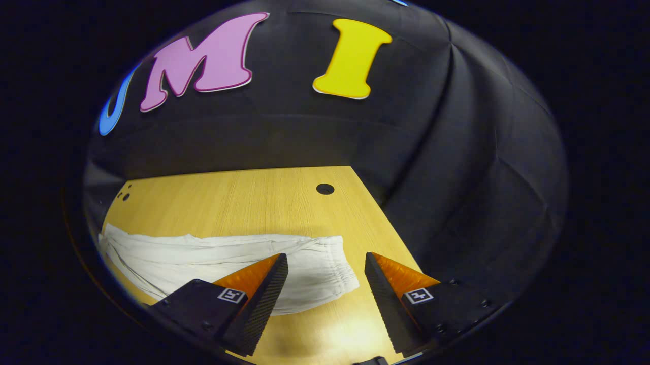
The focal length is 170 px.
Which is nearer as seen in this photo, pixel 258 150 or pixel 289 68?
pixel 289 68

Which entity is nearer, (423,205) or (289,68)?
(289,68)

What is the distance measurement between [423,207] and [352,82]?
52.4cm

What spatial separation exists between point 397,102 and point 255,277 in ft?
1.879

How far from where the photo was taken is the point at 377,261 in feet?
0.389

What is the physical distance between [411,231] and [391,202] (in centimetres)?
16.3

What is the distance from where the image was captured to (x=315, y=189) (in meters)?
0.527

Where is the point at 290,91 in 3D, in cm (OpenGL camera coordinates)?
(-9.1, 27.9, -34.6)

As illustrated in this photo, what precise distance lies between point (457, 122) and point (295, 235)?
1.931 ft

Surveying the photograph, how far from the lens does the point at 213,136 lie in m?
0.389

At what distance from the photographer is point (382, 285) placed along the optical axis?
8.5cm

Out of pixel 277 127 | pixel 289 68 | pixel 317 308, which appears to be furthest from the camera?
pixel 277 127

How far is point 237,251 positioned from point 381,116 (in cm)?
57.8

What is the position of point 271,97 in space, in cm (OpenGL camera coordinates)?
(-14.3, 26.4, -34.7)

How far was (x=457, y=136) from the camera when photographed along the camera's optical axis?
35.7 cm

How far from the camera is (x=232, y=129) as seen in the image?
0.396 metres

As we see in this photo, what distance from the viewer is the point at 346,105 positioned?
1.360ft

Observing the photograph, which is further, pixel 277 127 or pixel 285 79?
pixel 277 127

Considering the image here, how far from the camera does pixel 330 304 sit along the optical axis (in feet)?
0.693

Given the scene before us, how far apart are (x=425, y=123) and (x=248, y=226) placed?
25.56 inches

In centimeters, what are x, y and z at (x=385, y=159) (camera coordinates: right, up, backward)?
(23.8, 12.1, -61.1)

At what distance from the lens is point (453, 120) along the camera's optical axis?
352mm

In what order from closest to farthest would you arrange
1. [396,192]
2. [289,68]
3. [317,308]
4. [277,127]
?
[317,308]
[289,68]
[277,127]
[396,192]
